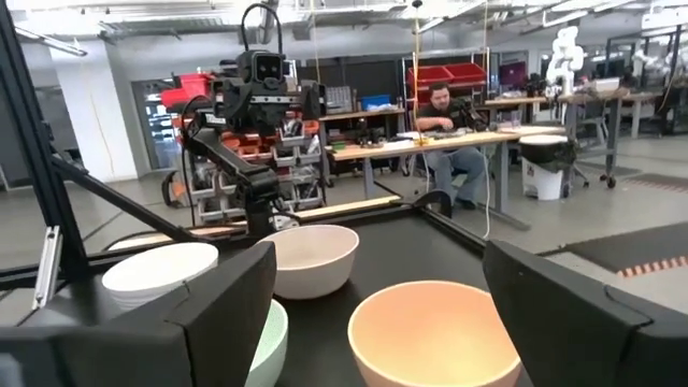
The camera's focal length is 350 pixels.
Pretend the robot grabs the beige-tan bowl at (428, 338) and brings it to the mint-green bowl at (271, 353). Does the gripper carry it left or right in the frame? -> left
Which vertical direction in the image takes the gripper toward the beige-tan bowl at (428, 338), down or up? -> down
